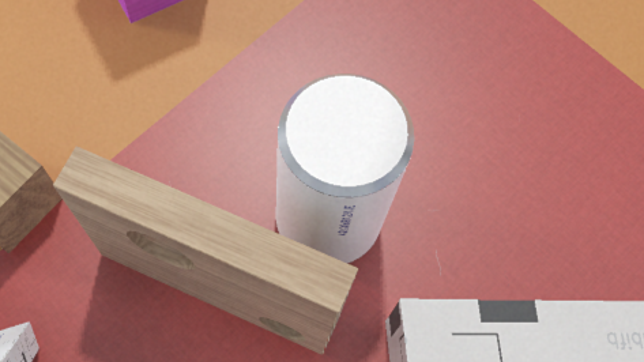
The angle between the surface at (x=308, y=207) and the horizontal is 90°.
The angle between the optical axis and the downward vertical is 23°.
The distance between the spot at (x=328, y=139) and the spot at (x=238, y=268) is 8 centimeters.
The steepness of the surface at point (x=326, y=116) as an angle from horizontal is 0°.
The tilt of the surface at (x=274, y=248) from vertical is 90°.
